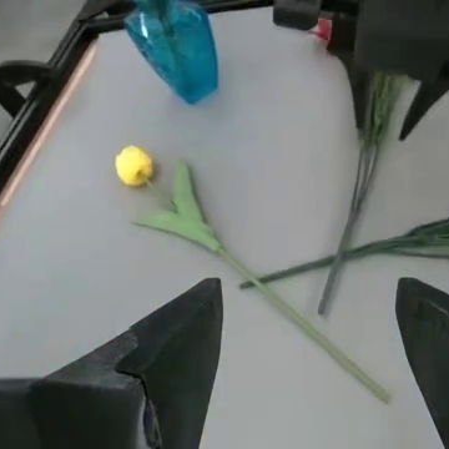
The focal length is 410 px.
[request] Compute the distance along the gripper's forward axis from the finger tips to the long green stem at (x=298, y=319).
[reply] about 15.3 centimeters
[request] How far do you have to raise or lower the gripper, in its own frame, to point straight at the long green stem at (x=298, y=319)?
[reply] down: 10.5 centimeters
